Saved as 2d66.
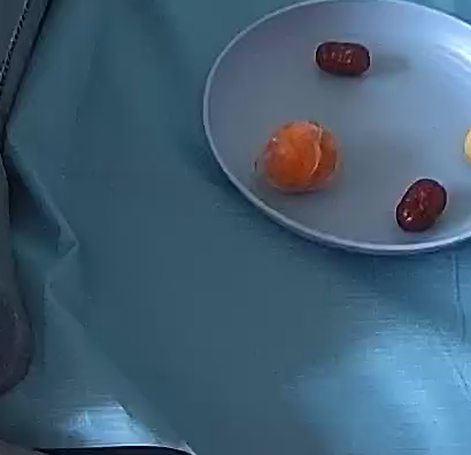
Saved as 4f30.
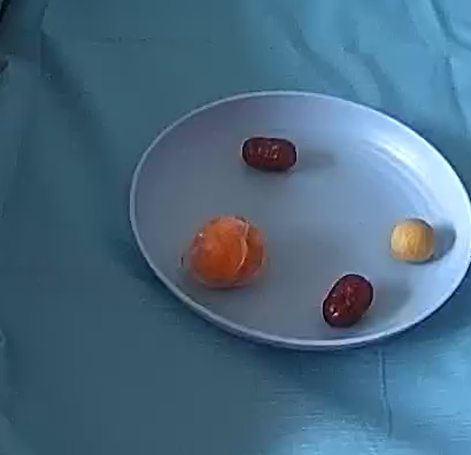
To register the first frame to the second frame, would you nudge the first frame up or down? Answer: down
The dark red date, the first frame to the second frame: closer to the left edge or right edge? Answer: left edge
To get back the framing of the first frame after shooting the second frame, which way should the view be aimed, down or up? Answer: down
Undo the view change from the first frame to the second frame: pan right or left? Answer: left
